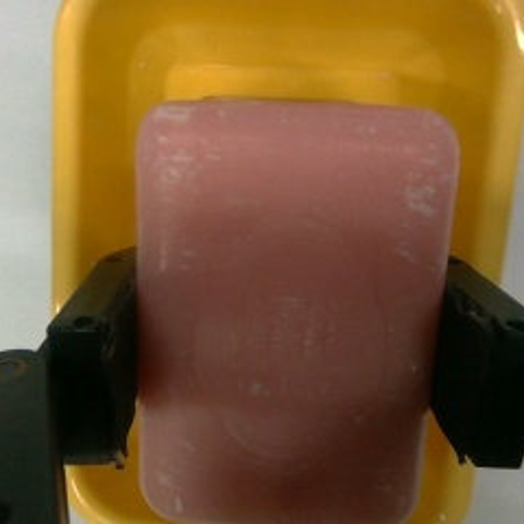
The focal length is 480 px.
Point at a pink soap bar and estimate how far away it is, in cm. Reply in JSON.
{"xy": [295, 191], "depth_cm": 6.6}
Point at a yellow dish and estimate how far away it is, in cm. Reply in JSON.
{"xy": [431, 53], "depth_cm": 10.3}
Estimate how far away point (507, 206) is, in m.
0.093
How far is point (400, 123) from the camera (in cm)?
6.6
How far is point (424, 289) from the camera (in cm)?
6.8
